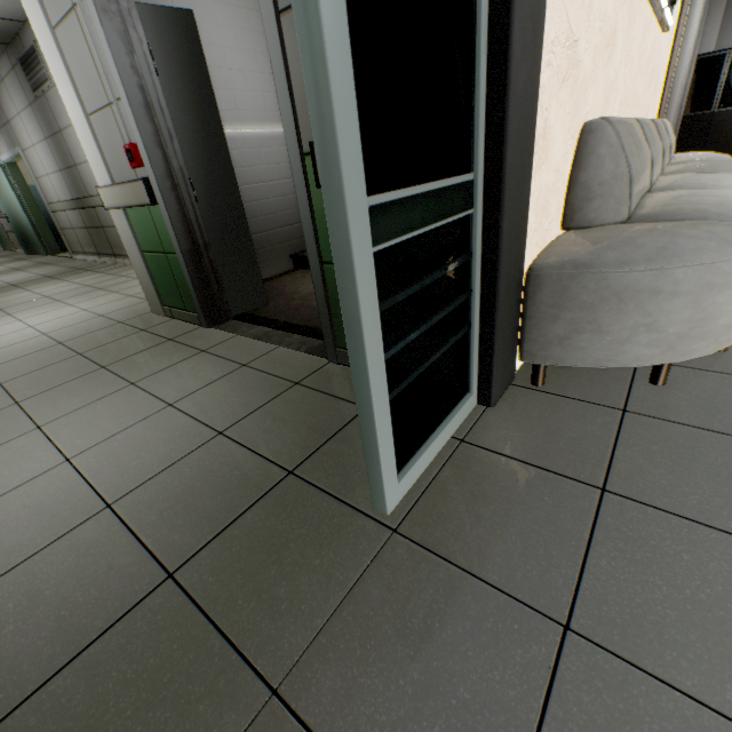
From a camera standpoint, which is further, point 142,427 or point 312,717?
point 142,427

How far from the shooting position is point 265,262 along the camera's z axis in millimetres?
4336

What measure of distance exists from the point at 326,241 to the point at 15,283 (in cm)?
738

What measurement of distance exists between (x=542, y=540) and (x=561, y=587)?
0.14m

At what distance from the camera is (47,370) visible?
2.70 metres

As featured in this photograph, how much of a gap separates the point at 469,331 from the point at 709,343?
3.25 feet

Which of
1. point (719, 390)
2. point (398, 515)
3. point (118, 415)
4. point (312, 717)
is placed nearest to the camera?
point (312, 717)

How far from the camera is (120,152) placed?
2713 millimetres

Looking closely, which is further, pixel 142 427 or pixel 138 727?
pixel 142 427

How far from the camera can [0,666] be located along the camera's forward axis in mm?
961

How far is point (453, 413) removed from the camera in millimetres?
1535

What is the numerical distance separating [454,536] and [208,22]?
459 centimetres

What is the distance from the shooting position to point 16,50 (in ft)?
18.2

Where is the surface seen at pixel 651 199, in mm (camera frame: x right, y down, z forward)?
(1780, -1038, 2283)

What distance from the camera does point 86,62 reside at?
246 centimetres

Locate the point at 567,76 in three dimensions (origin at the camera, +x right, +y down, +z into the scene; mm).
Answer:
(891, -1280, 1615)

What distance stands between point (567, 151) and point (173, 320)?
326cm

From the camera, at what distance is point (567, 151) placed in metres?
1.87

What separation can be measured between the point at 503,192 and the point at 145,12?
8.84 ft

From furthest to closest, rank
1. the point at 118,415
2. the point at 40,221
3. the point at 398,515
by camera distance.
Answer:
the point at 40,221 → the point at 118,415 → the point at 398,515

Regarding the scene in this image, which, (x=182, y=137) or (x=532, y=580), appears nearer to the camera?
(x=532, y=580)

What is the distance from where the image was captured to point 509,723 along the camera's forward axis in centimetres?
75

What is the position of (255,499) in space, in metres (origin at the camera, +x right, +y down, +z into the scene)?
(-0.41, 0.50, 1.36)
